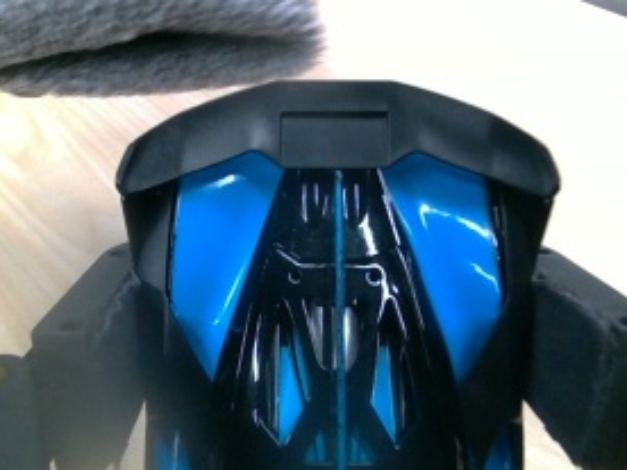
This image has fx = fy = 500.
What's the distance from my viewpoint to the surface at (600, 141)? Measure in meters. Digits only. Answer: 0.275
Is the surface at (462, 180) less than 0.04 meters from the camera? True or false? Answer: False
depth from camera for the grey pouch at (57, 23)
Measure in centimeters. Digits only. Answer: 12.4
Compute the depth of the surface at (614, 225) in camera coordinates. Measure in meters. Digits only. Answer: 0.242
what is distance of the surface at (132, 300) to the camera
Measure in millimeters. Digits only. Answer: 72
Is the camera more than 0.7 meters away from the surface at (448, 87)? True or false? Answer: False
